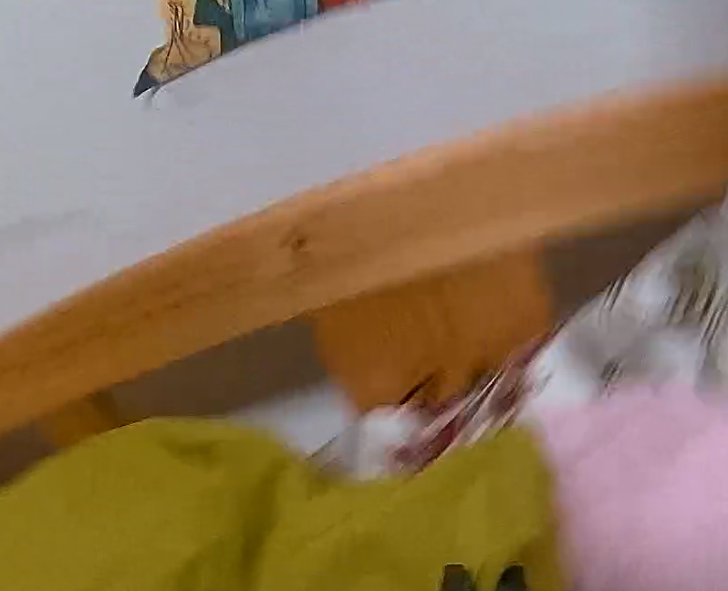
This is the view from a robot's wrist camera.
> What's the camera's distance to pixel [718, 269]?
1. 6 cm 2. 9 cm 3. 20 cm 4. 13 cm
3
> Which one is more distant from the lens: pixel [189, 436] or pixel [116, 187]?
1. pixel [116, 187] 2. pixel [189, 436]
1
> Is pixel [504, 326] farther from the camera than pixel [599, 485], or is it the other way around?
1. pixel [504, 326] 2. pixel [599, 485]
1
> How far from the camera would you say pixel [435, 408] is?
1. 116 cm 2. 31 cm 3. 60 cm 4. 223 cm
2
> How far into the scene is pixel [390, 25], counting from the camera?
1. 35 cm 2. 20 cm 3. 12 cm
1
